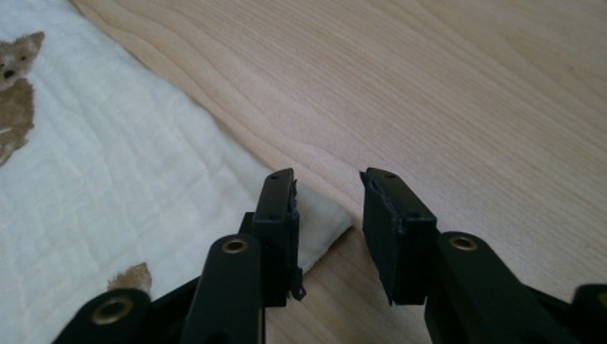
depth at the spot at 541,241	112 mm.
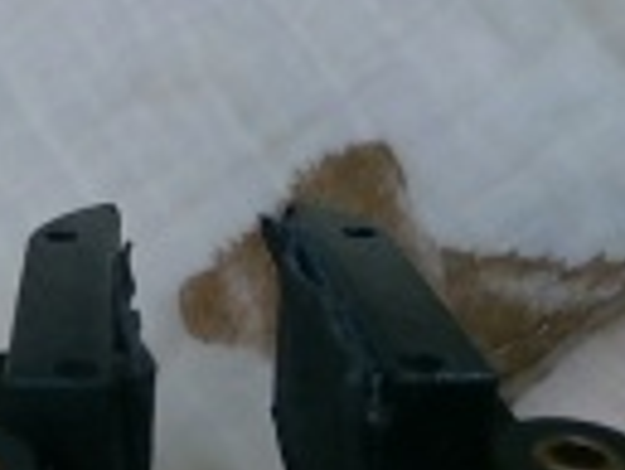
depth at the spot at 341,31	175 mm.
